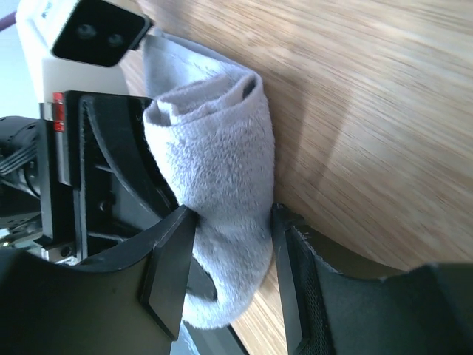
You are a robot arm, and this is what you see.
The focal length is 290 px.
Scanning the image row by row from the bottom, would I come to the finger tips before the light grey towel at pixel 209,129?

Yes.

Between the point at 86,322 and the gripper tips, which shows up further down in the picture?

The point at 86,322.

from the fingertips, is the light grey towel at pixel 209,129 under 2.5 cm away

No.

